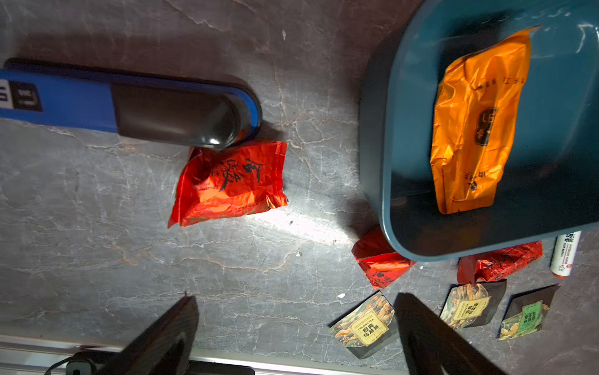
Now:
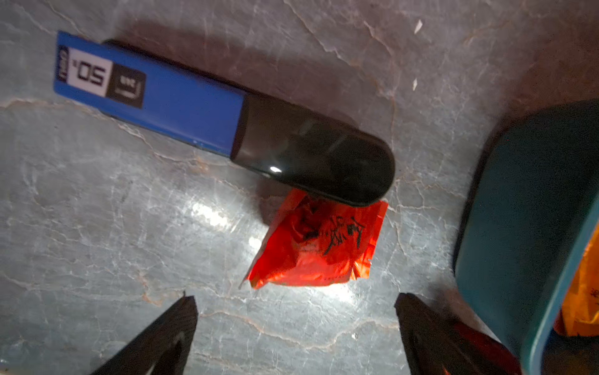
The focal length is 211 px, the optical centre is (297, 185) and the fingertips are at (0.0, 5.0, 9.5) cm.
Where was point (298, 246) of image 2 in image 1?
[196, 187]
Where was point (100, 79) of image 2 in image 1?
[5, 96]
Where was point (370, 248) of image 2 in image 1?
[277, 180]
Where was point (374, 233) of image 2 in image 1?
[278, 168]
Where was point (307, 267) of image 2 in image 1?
[211, 201]
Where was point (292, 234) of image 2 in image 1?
[192, 180]
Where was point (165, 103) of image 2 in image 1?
[58, 103]
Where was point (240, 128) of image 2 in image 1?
[116, 109]
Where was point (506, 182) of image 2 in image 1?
[367, 102]
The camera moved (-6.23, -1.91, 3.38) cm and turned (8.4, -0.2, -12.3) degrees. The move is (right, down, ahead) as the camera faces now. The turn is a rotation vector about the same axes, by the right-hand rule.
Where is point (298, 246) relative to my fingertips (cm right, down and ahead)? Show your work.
Same point in image 1: (196, 187)
Lens distortion: small
Without the rotation = (196, 187) rotated by (-8.4, 0.2, 12.3) degrees = (195, 196)
Parallax in x = 195 - 298 = -103 px
Pixels from centre = 195 - 297 = -102 px
Depth = (focal length * move right - pixels from centre * move ahead) / parallax = (211 * (-6.23) - (-102) * 3.38) / (-103) = (-1314.53 - (-344.76)) / (-103) = -969.77 / (-103) = 9.4 cm
Right of the camera ≈ 0.1 cm
Down from the camera ≈ 2.5 cm
From the fingertips = (right, down, depth) - fingertips = (0.1, 2.5, 9.4) - (0.0, 5.0, 9.5) = (0.1, -2.5, -0.1) cm
Between the fingers? no
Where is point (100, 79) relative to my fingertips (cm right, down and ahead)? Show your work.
Same point in image 1: (5, 96)
Lens distortion: small
Without the rotation = (5, 96) rotated by (-8.4, 0.2, 12.3) degrees = (47, 76)
Parallax in x = 47 - 100 = -53 px
Pixels from centre = 47 - 297 = -250 px
Depth = (focal length * move right - pixels from centre * move ahead) / parallax = (211 * (-6.23) - (-250) * 3.38) / (-53) = (-1314.53 - (-845)) / (-53) = -469.53 / (-53) = 8.9 cm
Right of the camera ≈ -8.3 cm
Down from the camera ≈ -4.3 cm
From the fingertips = (right, down, depth) - fingertips = (-8.3, -4.3, 8.9) - (0.0, 5.0, 9.5) = (-8.3, -9.3, -0.6) cm
Between the fingers? no
